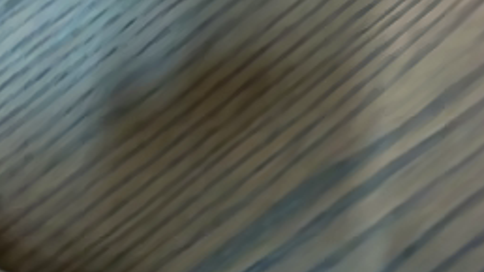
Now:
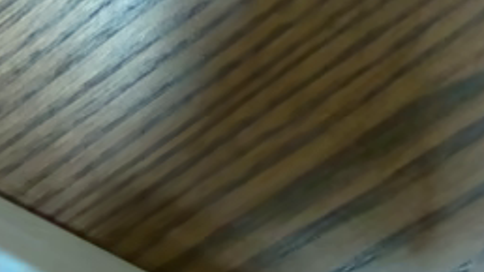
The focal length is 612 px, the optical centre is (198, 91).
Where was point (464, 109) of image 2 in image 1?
[342, 182]
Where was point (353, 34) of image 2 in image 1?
[263, 133]
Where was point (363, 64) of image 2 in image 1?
[271, 154]
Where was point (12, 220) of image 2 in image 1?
out of view
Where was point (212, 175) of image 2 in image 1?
[166, 241]
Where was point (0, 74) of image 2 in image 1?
out of view
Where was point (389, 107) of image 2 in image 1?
[291, 184]
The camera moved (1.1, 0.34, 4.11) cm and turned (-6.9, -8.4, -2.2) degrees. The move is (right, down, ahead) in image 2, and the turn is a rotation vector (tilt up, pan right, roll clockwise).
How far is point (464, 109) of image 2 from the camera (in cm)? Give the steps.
Same point in image 1: (342, 182)
Lens distortion: small
Corrected for the turn = (342, 182) rotated by (6.9, 8.4, 2.2) degrees = (436, 117)
Parallax in x = 436 − 464 = -28 px
Pixels from centre = 436 − 198 = 238 px
Depth = (focal length × move right − pixels from centre × move ahead) ÷ parallax = (612 × 1.1 − 238 × 4.11) ÷ (-28) = (673.2 − 978.18) ÷ (-28) = -304.98 ÷ (-28) = 10.9 cm
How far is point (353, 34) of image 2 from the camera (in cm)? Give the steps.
Same point in image 1: (263, 133)
Lens distortion: small
Corrected for the turn = (263, 133) rotated by (6.9, 8.4, 2.2) degrees = (355, 64)
Parallax in y = 64 − 34 = 30 px
Pixels from centre = 64 − 91 = -27 px
Depth = (focal length × move down − pixels from centre × move ahead) ÷ parallax = (612 × 0.34 − (-27) × 4.11) ÷ 30 = (208.08 − (-110.97)) ÷ 30 = 319.05 ÷ 30 = 10.6 cm
